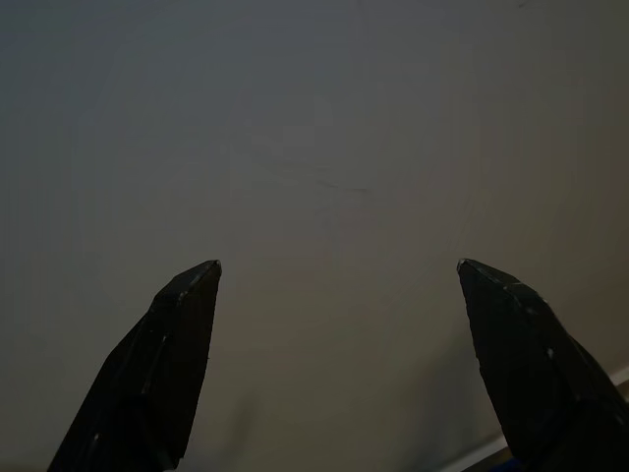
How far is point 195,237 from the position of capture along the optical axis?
244mm

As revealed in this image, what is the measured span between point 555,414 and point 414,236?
9.41 inches

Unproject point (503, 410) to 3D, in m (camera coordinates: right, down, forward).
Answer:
(0.041, 0.039, 0.087)

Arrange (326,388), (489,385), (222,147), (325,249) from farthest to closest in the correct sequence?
(326,388) → (325,249) → (222,147) → (489,385)

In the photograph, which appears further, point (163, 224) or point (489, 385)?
point (163, 224)

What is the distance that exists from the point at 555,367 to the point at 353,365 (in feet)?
1.032

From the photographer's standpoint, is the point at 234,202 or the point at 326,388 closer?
the point at 234,202

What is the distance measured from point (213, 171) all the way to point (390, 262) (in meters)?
0.154

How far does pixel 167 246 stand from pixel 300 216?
0.273 feet

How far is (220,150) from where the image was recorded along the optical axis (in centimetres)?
22.3

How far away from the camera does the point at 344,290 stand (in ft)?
1.022

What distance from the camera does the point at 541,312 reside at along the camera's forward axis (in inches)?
3.13

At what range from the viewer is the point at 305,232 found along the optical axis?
27.0 centimetres

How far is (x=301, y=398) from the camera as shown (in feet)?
1.210

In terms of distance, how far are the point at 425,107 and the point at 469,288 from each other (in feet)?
0.561

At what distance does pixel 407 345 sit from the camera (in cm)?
37.9

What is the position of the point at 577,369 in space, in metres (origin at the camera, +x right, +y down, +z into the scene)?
(0.045, 0.023, 0.069)

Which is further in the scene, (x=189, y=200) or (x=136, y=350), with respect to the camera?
(x=189, y=200)

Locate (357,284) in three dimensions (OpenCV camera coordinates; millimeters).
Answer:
(32, 40, 313)

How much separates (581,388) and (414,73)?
207mm

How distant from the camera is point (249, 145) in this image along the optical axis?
0.226 m

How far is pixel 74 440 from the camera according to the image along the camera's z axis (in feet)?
0.207

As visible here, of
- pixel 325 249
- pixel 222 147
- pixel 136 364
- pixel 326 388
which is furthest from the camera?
pixel 326 388
